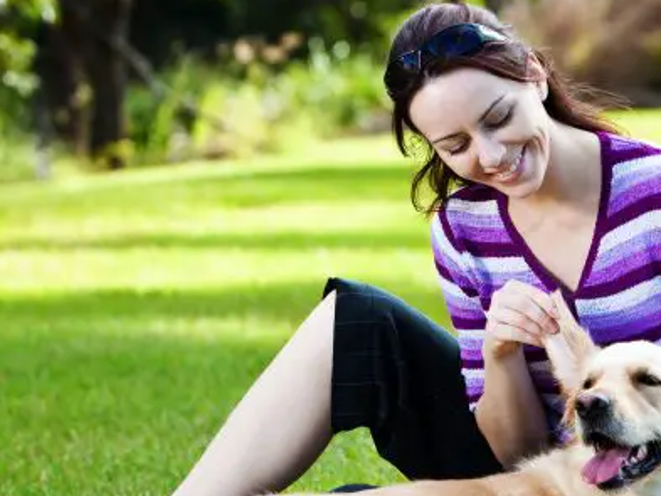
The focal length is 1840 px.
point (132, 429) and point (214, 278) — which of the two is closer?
point (132, 429)

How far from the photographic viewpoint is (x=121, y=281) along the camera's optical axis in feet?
36.4

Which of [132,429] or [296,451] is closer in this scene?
[296,451]

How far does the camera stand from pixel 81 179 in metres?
19.3

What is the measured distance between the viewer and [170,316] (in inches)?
383

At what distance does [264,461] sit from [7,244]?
869 centimetres

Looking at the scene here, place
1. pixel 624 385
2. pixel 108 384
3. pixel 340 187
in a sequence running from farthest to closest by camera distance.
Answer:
pixel 340 187, pixel 108 384, pixel 624 385

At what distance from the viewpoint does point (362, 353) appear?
4557 millimetres

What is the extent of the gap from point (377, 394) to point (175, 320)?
5.08 m

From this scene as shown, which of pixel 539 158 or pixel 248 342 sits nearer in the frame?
pixel 539 158

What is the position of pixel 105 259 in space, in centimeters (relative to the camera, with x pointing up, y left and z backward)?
(-8, 148, -1207)

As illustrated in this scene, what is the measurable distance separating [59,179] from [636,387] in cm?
1587

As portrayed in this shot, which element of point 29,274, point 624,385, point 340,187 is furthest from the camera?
point 340,187

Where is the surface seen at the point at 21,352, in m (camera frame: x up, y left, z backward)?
(-0.49, 1.44, -8.60)

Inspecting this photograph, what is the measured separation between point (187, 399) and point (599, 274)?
348 cm

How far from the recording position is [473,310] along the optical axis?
4.71m

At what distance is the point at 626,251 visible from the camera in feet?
14.4

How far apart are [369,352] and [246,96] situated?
17.8 metres

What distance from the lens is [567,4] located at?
29.5 m

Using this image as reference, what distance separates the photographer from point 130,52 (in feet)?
68.1

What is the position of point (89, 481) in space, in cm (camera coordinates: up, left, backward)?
(-78, 80, -612)

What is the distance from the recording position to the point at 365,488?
4.51 m

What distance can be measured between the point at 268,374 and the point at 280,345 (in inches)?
168
